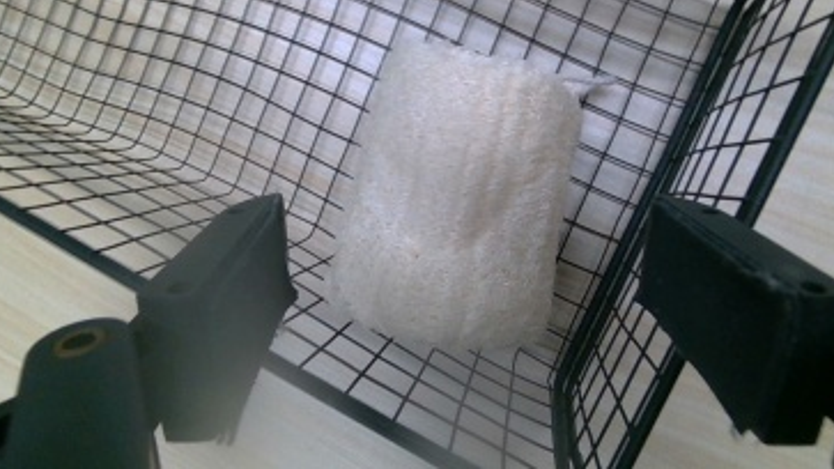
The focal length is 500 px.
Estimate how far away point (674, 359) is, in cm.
9.2
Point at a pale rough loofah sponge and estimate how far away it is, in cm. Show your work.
Position in the image: (449, 226)
Edge pixels: (431, 342), (478, 57)
Apparent size = sqrt((478 - 431)^2 + (342 - 57)^2) = 289 px
Actual size ≈ 7.2 cm
Depth = focal length * actual size / apparent size = 500 * 7.2 / 289 = 12.5 cm
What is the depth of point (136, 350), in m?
0.065
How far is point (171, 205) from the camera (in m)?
0.210
